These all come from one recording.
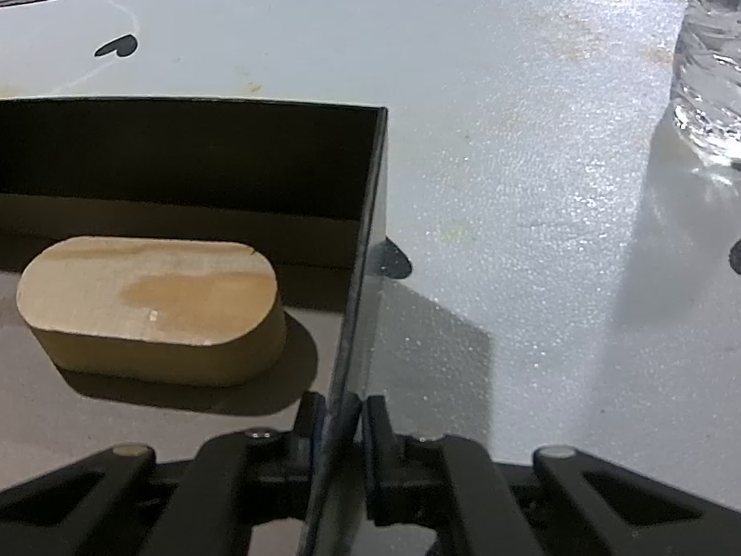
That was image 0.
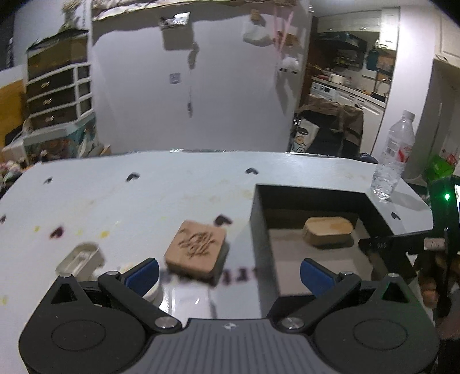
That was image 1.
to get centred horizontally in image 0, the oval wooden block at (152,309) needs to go right.
